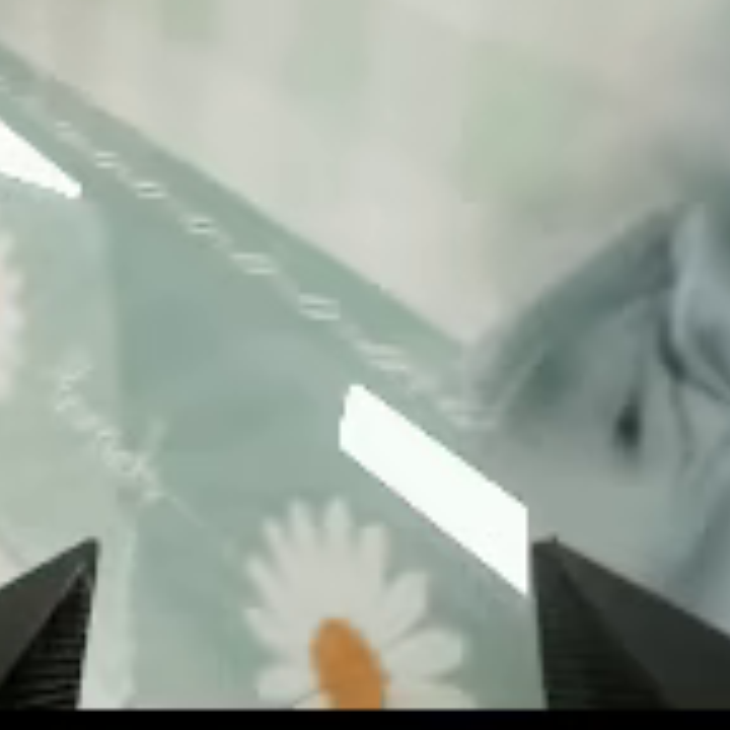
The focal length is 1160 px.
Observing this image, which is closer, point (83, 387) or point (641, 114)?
point (641, 114)

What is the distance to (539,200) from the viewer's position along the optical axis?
0.297 m

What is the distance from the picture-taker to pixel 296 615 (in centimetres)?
42.6

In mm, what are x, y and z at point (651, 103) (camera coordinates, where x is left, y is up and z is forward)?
(-64, 59, 265)

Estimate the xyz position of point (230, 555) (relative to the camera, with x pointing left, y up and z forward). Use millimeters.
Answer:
(53, -75, 456)

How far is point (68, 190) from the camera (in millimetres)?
518

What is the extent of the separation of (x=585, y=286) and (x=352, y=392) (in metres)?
0.107

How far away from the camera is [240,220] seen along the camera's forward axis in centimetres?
40.9

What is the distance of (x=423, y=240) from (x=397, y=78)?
4.7cm

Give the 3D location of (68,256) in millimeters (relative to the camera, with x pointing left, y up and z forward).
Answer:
(137, 50, 530)

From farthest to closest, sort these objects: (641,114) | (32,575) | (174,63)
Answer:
(174,63), (641,114), (32,575)

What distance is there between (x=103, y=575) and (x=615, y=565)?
31.9 cm

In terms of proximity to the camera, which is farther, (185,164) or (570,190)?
(185,164)

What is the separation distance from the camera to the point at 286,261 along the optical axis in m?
0.392

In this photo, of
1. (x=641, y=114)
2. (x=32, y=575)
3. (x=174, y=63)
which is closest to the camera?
(x=32, y=575)

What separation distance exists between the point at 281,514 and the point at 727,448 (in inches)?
7.63

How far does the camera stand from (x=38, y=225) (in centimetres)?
55.1

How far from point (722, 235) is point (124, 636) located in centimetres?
37.8

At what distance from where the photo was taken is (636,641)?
15.6 cm

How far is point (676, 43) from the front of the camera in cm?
25.6

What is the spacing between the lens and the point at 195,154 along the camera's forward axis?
42.5 cm

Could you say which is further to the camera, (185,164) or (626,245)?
(185,164)

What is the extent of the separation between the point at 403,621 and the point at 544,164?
0.526 feet
